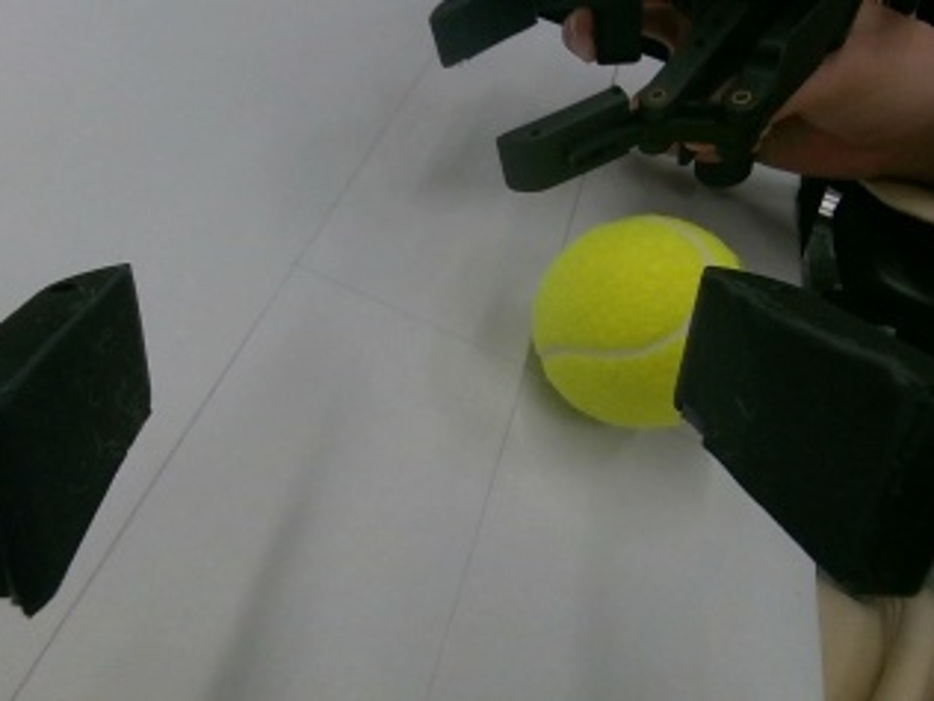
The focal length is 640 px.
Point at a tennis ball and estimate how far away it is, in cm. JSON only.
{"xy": [613, 303], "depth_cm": 18.4}
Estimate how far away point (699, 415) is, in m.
0.097
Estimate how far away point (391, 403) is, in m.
0.213
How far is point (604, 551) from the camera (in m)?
0.198
